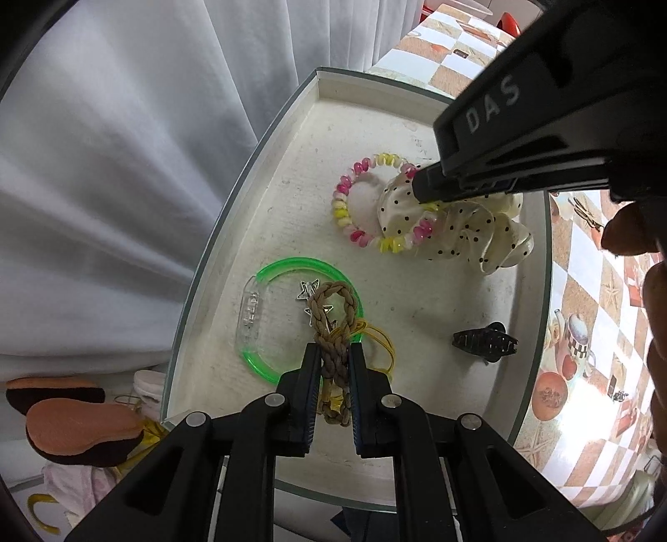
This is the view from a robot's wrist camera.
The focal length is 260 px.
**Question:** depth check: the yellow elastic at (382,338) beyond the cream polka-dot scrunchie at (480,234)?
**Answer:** Yes.

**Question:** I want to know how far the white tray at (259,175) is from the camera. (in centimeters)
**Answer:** 15.8 cm.

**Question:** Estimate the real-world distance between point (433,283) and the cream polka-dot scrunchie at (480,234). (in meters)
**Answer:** 0.048 m.

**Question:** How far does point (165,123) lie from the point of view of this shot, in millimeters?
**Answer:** 289 mm.

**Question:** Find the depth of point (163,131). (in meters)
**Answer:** 0.297 m.

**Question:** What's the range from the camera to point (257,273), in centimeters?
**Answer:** 14.8 cm.

